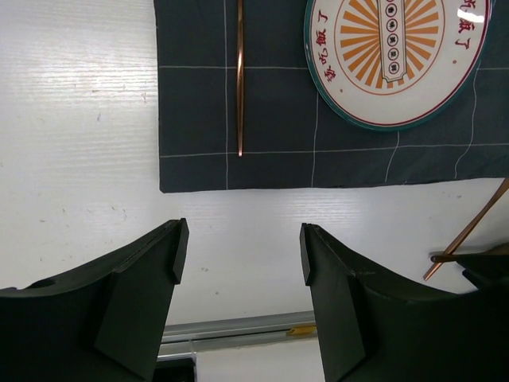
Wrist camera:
The approach-axis offset between the TCP and the plate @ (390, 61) is 0.24 m.
The approach-axis offset between the TCP and the slim copper utensil @ (504, 186) is 0.20 m.
The TCP must translate sideways to align with the slim copper utensil @ (504, 186), by 0.35 m right.
The lateral move that lines the hand up with the plate is 0.15 m right.
